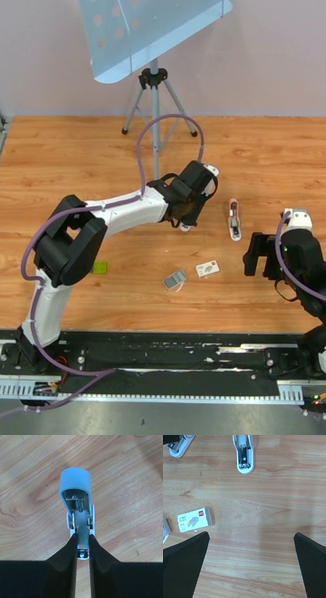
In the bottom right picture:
fingertips to the white labelled staple box at (194, 519): 5 in
